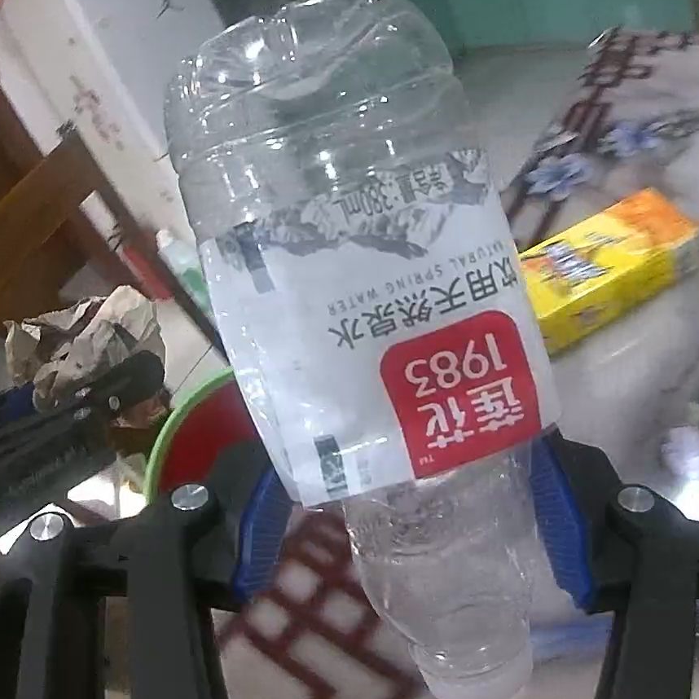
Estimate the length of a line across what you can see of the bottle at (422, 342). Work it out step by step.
Physical span: about 5.4 cm
Edges: (246, 400), (530, 308)
Span in the image = sqrt((530 - 246)^2 + (400 - 308)^2) = 299 px
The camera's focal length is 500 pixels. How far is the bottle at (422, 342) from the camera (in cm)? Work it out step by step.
Distance = focal length * physical span / span in the image = 500 * 5.4 / 299 = 9.0 cm
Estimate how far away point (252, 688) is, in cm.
19.0
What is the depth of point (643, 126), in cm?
43.7
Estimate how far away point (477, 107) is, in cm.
223.4
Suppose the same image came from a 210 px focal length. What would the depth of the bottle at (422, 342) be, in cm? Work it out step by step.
Distance = focal length * physical span / span in the image = 210 * 5.4 / 299 = 3.8 cm
